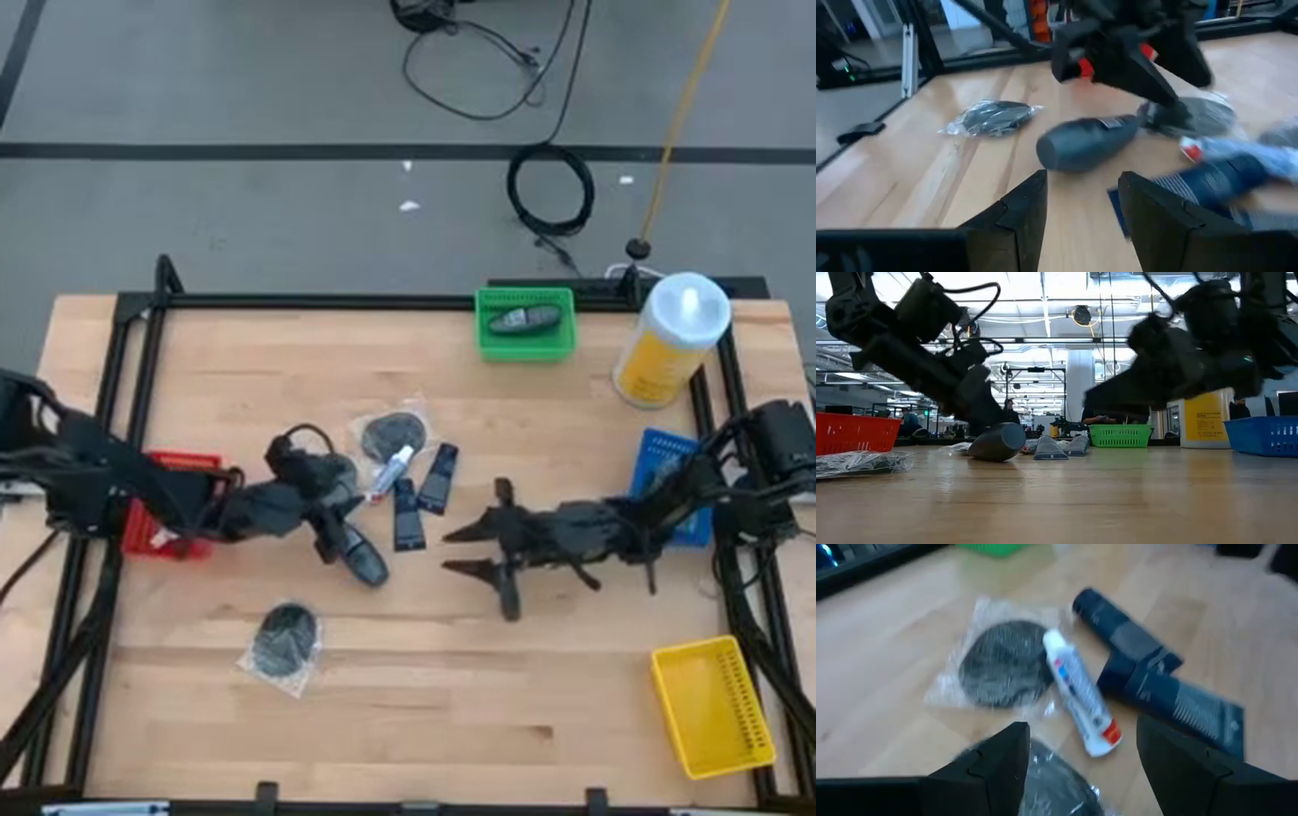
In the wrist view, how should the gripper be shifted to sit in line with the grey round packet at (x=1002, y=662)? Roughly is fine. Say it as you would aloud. Five centimetres to the left / one centimetre up
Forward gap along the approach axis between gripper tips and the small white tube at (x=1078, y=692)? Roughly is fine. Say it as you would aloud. Four centimetres
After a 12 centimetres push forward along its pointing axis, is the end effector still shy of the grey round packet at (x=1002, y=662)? No
